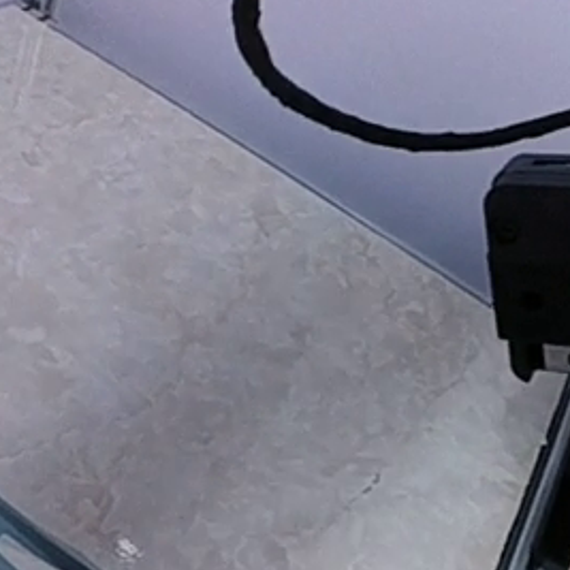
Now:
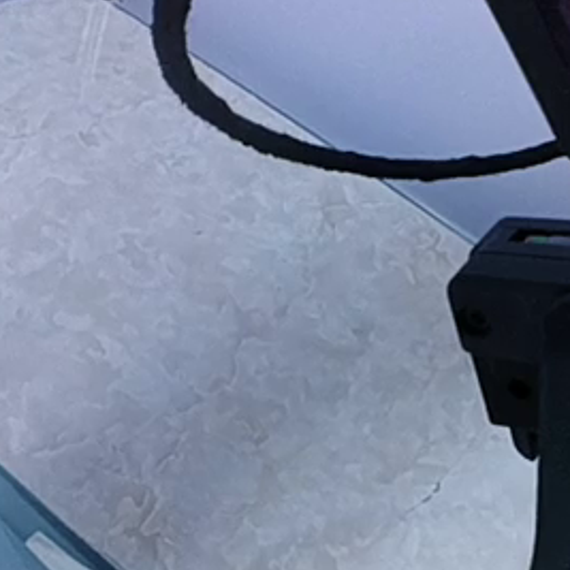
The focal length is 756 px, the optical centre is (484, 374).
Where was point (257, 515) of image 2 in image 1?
[208, 510]
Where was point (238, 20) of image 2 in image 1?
[169, 38]
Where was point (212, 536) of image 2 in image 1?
[167, 532]
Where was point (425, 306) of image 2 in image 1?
[358, 308]
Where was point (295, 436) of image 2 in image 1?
[240, 435]
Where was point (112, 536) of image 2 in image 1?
[73, 536]
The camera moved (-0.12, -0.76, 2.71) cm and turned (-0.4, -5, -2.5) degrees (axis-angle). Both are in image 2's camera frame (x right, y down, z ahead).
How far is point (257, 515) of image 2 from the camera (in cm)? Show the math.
Match in image 1: (208, 510)
Lens distortion: too large to triangulate
Depth ≈ 39.0 cm
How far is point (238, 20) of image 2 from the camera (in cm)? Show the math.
Match in image 1: (169, 38)
Lens distortion: too large to triangulate
Depth ≈ 69.3 cm
